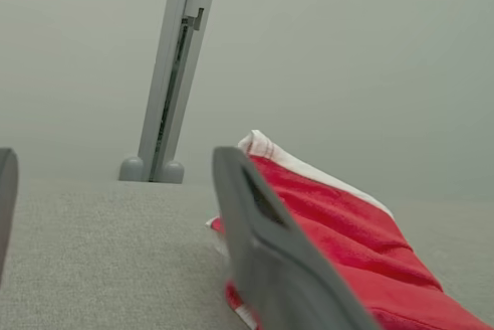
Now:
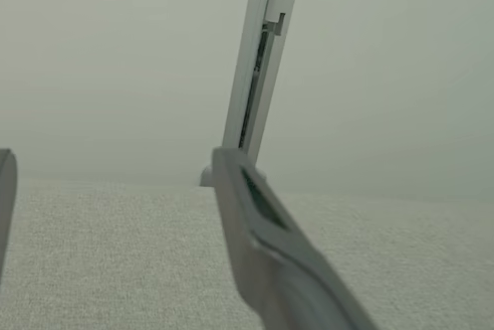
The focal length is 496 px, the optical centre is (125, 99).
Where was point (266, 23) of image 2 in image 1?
[185, 18]
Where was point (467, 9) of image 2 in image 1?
[372, 12]
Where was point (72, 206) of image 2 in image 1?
out of view
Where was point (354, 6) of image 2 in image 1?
[270, 5]
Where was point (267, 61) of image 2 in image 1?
[186, 55]
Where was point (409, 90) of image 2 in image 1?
[318, 87]
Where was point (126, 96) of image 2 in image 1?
[42, 87]
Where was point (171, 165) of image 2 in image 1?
[88, 158]
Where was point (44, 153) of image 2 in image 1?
out of view
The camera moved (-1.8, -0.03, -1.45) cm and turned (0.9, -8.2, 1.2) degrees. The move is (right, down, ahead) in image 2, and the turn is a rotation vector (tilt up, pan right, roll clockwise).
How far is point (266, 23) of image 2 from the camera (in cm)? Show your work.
In image 1: (185, 18)
Lens distortion: small
With the camera's turn undone = (185, 18) rotated by (-0.9, 8.2, -1.2) degrees = (257, 22)
Shift in x = 257 − 266 = -9 px, too small to triangulate
Depth by eye ≈ 76.2 cm
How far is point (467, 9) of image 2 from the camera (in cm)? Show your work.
In image 1: (372, 12)
Lens distortion: too large to triangulate
Depth by eye ≈ 75.5 cm
